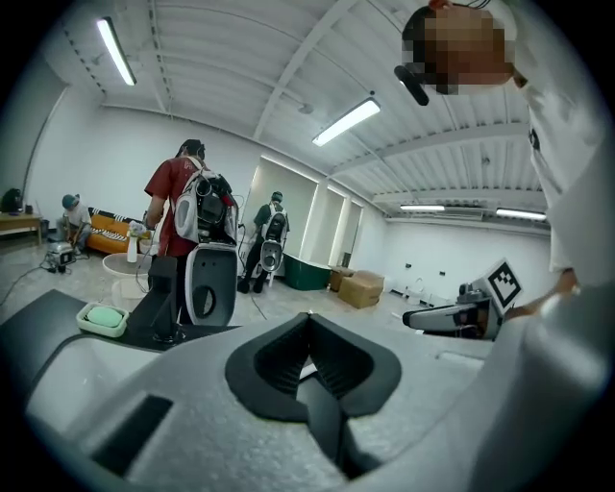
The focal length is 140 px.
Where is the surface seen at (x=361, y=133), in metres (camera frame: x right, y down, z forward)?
(0.881, -1.760, 1.959)

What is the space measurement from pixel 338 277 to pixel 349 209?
2.056 m

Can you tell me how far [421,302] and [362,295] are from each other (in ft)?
8.878

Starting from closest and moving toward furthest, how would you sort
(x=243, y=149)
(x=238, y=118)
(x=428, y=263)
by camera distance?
(x=238, y=118) < (x=243, y=149) < (x=428, y=263)

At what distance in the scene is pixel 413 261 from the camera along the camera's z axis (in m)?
3.971

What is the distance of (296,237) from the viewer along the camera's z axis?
355.9cm

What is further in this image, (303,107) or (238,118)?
(238,118)

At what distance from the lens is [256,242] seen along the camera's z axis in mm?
2233

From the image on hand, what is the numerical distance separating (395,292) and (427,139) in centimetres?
445.5

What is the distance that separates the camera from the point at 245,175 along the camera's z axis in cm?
270.3

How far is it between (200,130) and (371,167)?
3655 mm

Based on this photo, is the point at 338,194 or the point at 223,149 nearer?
the point at 223,149

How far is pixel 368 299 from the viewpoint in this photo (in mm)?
2717

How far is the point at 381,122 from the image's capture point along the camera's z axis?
1.609m

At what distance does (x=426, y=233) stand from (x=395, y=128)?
3.485 metres

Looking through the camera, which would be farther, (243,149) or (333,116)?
(243,149)

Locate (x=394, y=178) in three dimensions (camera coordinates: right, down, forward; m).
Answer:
(2.014, -1.459, 2.921)

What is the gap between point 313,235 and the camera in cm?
365.0

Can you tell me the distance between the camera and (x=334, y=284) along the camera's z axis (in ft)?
11.056

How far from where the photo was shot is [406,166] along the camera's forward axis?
2.371 metres

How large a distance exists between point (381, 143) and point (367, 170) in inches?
38.45

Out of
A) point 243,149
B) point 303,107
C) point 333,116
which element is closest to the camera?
point 303,107

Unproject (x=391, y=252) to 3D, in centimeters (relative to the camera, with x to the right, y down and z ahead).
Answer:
(292.0, 39.4, 462.8)
